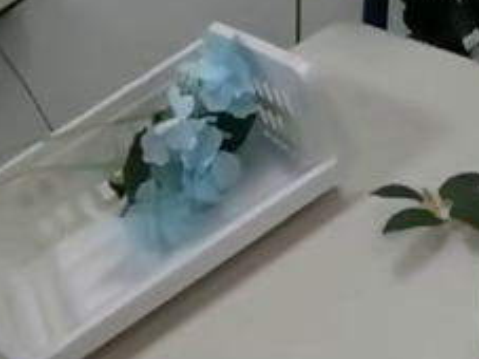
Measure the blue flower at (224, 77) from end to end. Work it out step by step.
True size ~ 7.0 cm
Endpoints: (196, 58), (256, 99)
Size in pixels = sqrt((256 - 196)**2 + (99 - 58)**2) = 73 px
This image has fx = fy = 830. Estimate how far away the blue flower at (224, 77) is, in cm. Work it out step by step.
Distance = focal length * true size / size in pixels = 830 * 7.0 / 73 = 79.6 cm
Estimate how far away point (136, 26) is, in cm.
237.9
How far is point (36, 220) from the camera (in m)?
0.907
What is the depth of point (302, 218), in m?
0.762
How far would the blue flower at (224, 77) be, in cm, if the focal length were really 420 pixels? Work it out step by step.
Distance = focal length * true size / size in pixels = 420 * 7.0 / 73 = 40.3 cm
